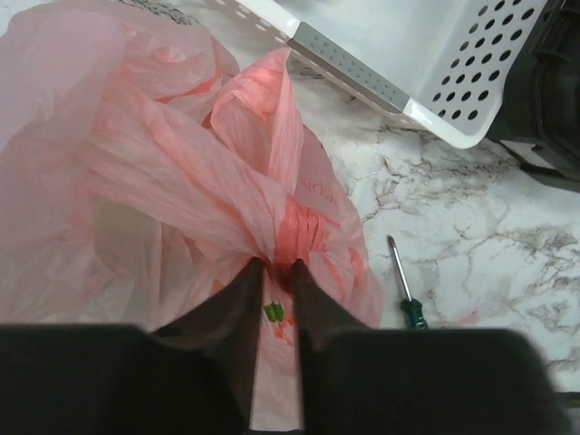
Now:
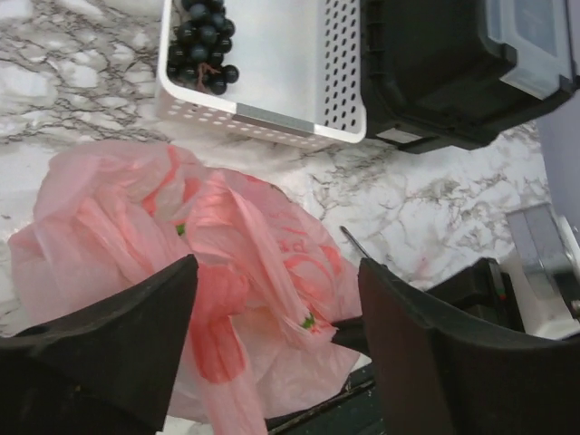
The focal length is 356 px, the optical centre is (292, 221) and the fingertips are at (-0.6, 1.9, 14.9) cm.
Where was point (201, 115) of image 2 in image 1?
[257, 21]
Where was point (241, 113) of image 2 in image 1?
[302, 42]
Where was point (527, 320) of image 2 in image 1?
out of view
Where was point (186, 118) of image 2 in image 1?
[239, 16]
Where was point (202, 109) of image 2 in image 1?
[253, 15]
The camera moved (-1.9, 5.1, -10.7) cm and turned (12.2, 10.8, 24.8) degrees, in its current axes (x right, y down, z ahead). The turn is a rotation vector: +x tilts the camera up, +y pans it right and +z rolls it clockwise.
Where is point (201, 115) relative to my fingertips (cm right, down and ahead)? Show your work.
Same point in image 1: (257, 21)
Lens distortion: small
With the camera's turn undone = (257, 21) rotated by (-12.2, -10.8, -24.8) degrees = (131, 146)
Parallax in x = 131 - 201 = -70 px
Pixels from centre = 131 - 292 = -161 px
Depth = (focal length * move right - pixels from centre * move ahead) / parallax = (356 * (-1.9) - (-161) * (-10.7)) / (-70) = (-676.4 - 1722.7) / (-70) = -2399.1 / (-70) = 34.3 cm
Right of the camera = (x - centre x) * depth / focal length = (201 - 292) * 34.3 / 356 = -8.8 cm
Down from the camera = (y - centre y) * depth / focal length = (115 - 221) * 34.3 / 356 = -10.2 cm
Offset = (right, down, depth) - fingertips = (-8.8, -10.2, 34.3) - (-0.6, 1.9, 14.9) = (-8.2, -12.1, 19.4) cm
If I closed now, would that point be between the fingertips? no
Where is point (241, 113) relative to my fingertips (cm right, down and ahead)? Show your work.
Same point in image 1: (302, 42)
Lens distortion: small
With the camera's turn undone = (302, 42) rotated by (-12.2, -10.8, -24.8) degrees = (181, 149)
Parallax in x = 181 - 241 = -60 px
Pixels from centre = 181 - 292 = -111 px
Depth = (focal length * move right - pixels from centre * move ahead) / parallax = (356 * (-1.9) - (-111) * (-10.7)) / (-60) = (-676.4 - 1187.7) / (-60) = -1864.1 / (-60) = 31.1 cm
Right of the camera = (x - centre x) * depth / focal length = (241 - 292) * 31.1 / 356 = -4.5 cm
Down from the camera = (y - centre y) * depth / focal length = (113 - 221) * 31.1 / 356 = -9.4 cm
Offset = (right, down, depth) - fingertips = (-4.5, -9.4, 31.1) - (-0.6, 1.9, 14.9) = (-3.9, -11.3, 16.2) cm
If I closed now, would that point be between the fingertips? no
